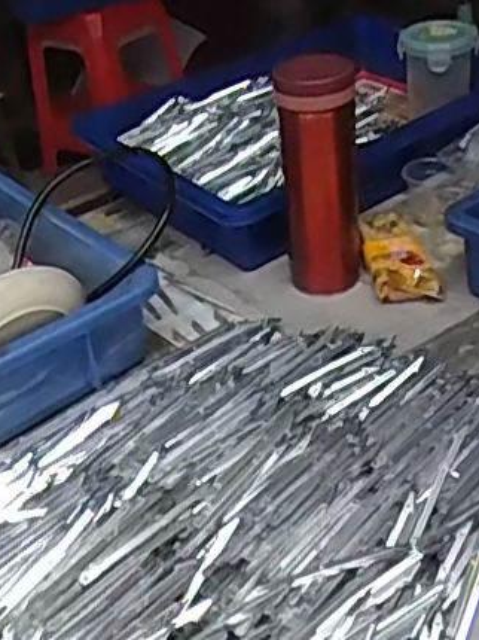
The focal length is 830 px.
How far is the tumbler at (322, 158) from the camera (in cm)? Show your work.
Opposite edges: (315, 54), (321, 295)
Physical size ≈ 19.1 cm
Size in pixels = √((321 − 315)² + (295 − 54)²) = 241 px
Distance from the camera = focal length × physical size ÷ size in pixels = 830 × 19.1 ÷ 241 = 65.8 cm
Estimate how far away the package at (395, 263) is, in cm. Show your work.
Opposite edges: (378, 213), (413, 300)
Physical size ≈ 8.1 cm
Size in pixels = √((413 − 378)² + (300 − 213)²) = 94 px
Distance from the camera = focal length × physical size ÷ size in pixels = 830 × 8.1 ÷ 94 = 71.5 cm
